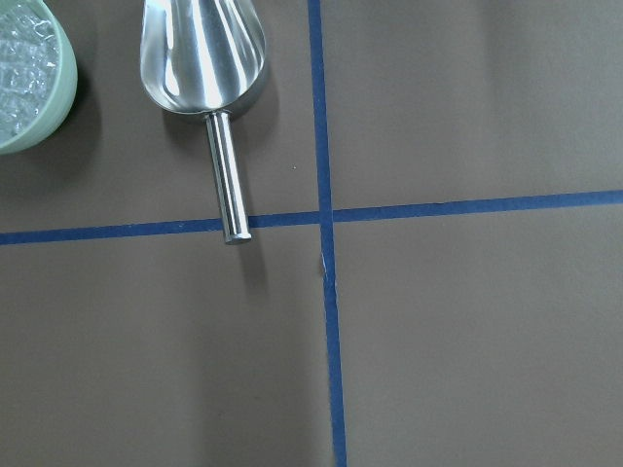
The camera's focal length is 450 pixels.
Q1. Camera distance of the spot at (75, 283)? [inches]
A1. 14.6 in or so.

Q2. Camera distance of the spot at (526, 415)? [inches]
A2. 13.1 in or so.

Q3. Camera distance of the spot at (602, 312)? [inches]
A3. 13.1 in or so.

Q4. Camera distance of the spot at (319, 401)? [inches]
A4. 13.7 in or so.

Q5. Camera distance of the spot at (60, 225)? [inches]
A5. 14.8 in or so.

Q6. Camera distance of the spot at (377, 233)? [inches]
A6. 13.9 in or so.

